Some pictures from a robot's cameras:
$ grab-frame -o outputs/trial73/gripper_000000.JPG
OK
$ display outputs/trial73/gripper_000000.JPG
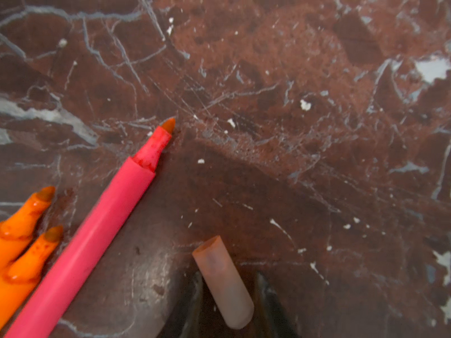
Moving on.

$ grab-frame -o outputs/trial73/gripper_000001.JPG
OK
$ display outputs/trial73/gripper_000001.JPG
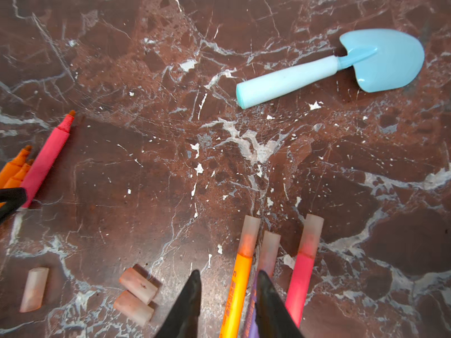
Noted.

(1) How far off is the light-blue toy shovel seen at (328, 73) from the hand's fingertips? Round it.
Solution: 0.20m
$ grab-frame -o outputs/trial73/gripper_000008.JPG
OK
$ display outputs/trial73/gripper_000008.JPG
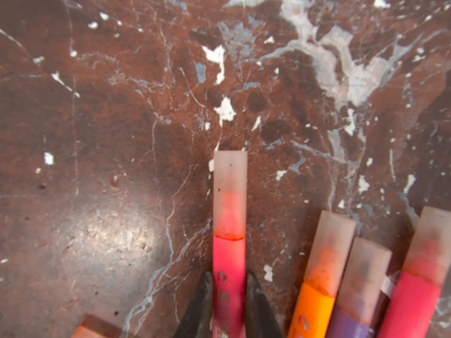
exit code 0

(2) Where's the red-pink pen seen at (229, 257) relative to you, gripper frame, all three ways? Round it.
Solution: right: 0.00m, up: 0.02m, back: 0.00m
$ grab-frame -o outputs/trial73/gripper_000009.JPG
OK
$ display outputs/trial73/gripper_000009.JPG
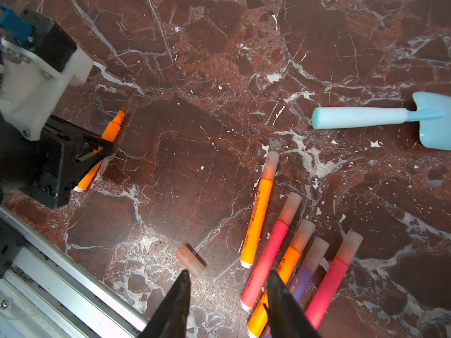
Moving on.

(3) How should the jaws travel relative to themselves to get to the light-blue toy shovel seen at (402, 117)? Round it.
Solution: right: 0.21m, up: 0.04m, forward: 0.16m
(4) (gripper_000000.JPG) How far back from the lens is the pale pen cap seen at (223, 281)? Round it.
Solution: 0.09m
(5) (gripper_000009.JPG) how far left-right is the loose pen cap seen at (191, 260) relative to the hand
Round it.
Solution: left: 0.04m
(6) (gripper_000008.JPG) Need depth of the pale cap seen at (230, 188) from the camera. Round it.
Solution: 0.08m
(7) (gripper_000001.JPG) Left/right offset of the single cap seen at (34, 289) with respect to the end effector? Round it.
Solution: left: 0.20m
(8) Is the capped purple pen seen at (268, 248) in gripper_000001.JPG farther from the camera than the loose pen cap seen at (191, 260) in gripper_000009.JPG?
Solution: no
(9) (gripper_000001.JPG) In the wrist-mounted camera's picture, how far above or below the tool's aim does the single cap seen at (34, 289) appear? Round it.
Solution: down: 0.11m
